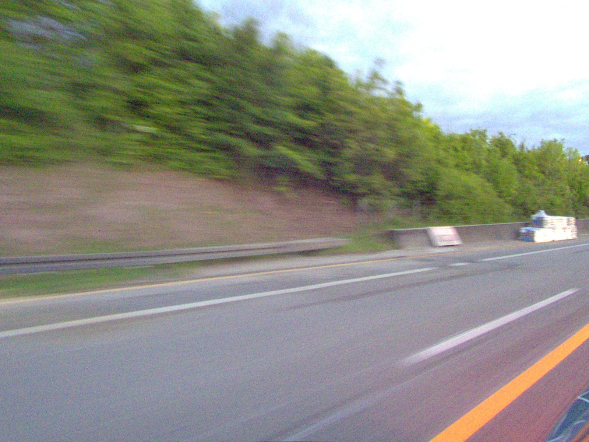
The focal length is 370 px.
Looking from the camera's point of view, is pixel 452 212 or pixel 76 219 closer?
pixel 76 219

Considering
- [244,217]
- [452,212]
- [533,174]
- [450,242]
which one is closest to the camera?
[244,217]

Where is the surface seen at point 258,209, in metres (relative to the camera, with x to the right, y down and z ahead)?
(-1.73, -0.53, 17.44)

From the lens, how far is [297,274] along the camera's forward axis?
9815 mm

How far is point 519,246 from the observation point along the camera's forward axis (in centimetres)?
2045

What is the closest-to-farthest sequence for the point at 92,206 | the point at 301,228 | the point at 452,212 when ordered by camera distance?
1. the point at 92,206
2. the point at 301,228
3. the point at 452,212

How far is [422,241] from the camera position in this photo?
17.6m

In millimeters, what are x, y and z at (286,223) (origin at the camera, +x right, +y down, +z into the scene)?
(-400, 99, 17482)

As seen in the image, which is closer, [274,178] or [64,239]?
[64,239]

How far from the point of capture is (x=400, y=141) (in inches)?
802

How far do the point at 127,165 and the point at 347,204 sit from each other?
11963 millimetres

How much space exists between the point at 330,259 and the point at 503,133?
42083mm

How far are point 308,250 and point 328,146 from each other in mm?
9942

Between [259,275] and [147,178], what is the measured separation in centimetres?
906

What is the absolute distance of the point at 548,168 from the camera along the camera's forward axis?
51.2 metres

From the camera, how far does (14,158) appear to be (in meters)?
13.4

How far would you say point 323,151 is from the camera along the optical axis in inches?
851

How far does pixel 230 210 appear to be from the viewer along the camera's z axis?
16.4 metres

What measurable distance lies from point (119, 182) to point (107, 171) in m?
0.80

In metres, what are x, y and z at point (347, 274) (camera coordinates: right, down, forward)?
(1.43, 1.39, 9.84)

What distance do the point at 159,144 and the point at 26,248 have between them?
28.1ft

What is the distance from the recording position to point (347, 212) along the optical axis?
21.1m

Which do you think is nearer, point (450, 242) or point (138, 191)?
point (138, 191)
